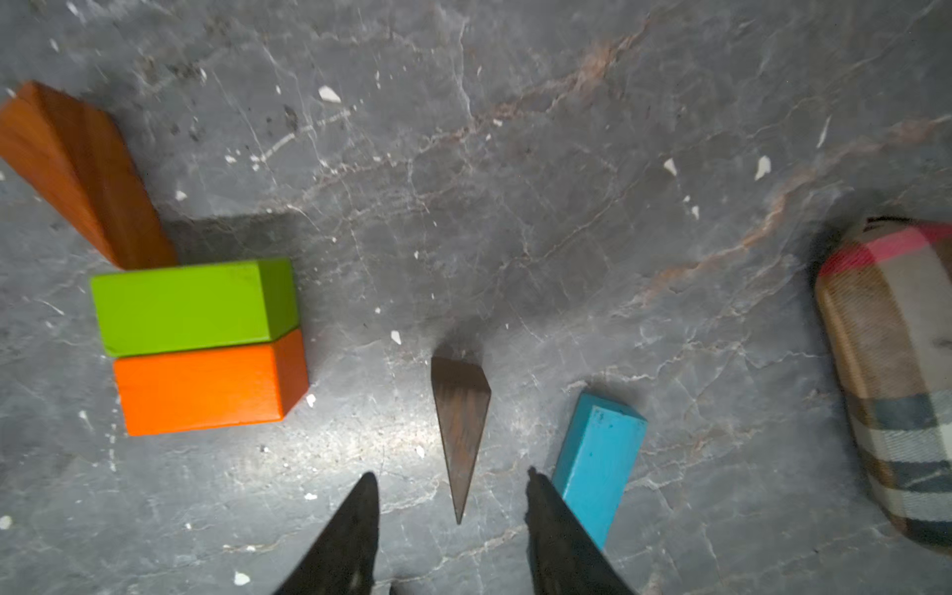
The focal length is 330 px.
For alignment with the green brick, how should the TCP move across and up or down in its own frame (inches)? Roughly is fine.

4 inches left and 1 inch up

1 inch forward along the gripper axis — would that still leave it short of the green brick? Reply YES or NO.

YES

